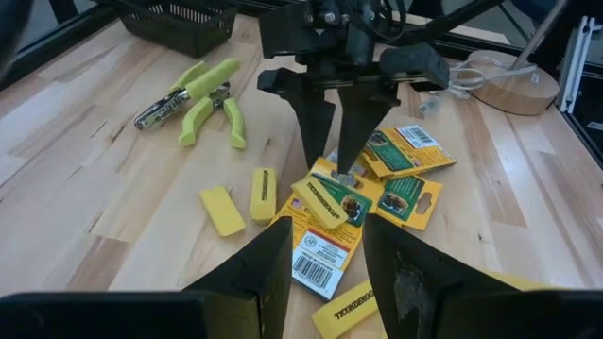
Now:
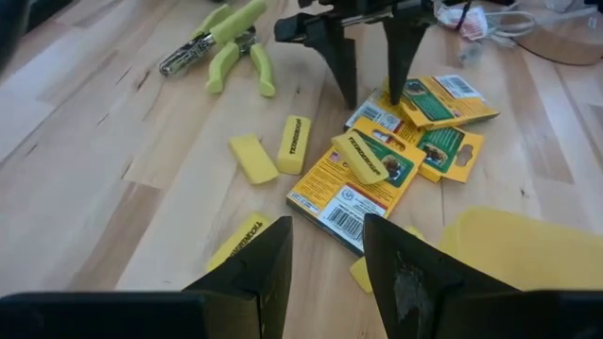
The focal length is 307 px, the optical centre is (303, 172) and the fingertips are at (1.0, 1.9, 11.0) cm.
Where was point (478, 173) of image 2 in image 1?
[437, 220]
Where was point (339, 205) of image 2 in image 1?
[303, 252]
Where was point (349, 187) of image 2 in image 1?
[311, 233]
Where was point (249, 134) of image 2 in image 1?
[218, 185]
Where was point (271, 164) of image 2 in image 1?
[239, 216]
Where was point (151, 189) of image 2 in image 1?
[119, 242]
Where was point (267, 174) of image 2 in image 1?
[235, 226]
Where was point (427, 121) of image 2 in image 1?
[388, 171]
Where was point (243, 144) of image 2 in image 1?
[212, 195]
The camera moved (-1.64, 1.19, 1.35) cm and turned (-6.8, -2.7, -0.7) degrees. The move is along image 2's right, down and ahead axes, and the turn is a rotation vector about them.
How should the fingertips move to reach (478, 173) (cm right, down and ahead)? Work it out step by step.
Match in image 1: (437, 220)
Lens distortion: small
Without the rotation = (437, 220) rotated by (6.8, 2.7, 0.7) degrees = (453, 186)
Shift in x = 453 - 478 = -25 px
Pixels from centre = 453 - 303 = 150 px
Depth = (focal length * move right - pixels from centre * move ahead) / shift = (307 * (-1.64) - 150 * 1.35) / (-25) = (-503.48 - 202.5) / (-25) = -705.98 / (-25) = 28.2 cm
Right of the camera = (x - centre x) * depth / focal length = (478 - 303) * 28.2 / 307 = 16.1 cm
Down from the camera = (y - centre y) * depth / focal length = (173 - 172) * 28.2 / 307 = 0.1 cm
Offset = (right, down, depth) - fingertips = (16.1, 0.1, 28.2) - (1.0, 1.9, 11.0) = (15.1, -1.8, 17.2) cm
Between the fingers? no
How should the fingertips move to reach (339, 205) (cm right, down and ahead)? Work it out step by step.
Match in image 1: (303, 252)
Lens distortion: small
Without the rotation = (303, 252) rotated by (6.8, 2.7, 0.7) degrees = (317, 214)
Shift in x = 317 - 339 = -22 px
Pixels from centre = 317 - 303 = 14 px
Depth = (focal length * move right - pixels from centre * move ahead) / shift = (307 * (-1.64) - 14 * 1.35) / (-22) = (-503.48 - 18.9) / (-22) = -522.38 / (-22) = 23.7 cm
Right of the camera = (x - centre x) * depth / focal length = (339 - 303) * 23.7 / 307 = 2.8 cm
Down from the camera = (y - centre y) * depth / focal length = (205 - 172) * 23.7 / 307 = 2.5 cm
Offset = (right, down, depth) - fingertips = (2.8, 2.5, 23.7) - (1.0, 1.9, 11.0) = (1.8, 0.6, 12.7) cm
Between the fingers? no
